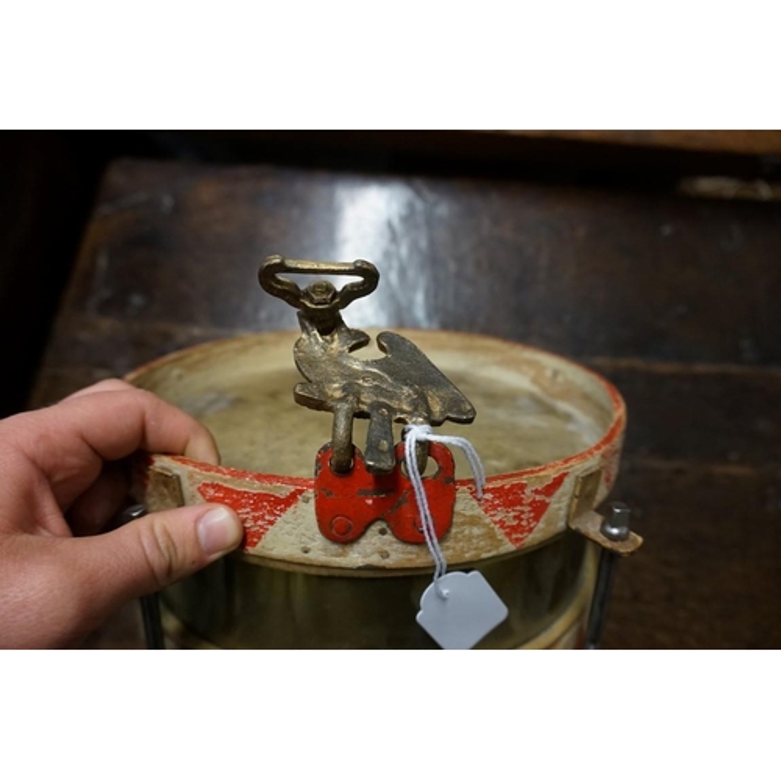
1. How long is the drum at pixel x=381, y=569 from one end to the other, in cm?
17.2 cm
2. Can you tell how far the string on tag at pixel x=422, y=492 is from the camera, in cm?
38.5 cm
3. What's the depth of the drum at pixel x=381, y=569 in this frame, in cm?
40.9 cm
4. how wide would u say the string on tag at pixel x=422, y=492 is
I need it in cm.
2.3 cm
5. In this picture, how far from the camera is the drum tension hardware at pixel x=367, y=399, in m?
0.390 m
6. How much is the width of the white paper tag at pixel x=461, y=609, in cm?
2.8 cm
